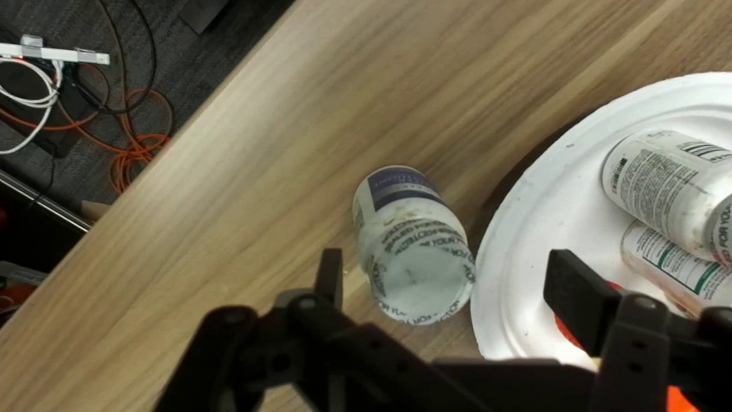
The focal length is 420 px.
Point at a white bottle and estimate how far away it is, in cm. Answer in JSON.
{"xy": [418, 264], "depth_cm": 15.2}
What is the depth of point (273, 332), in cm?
11.2
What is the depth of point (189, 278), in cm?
23.9
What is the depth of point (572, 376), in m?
0.092
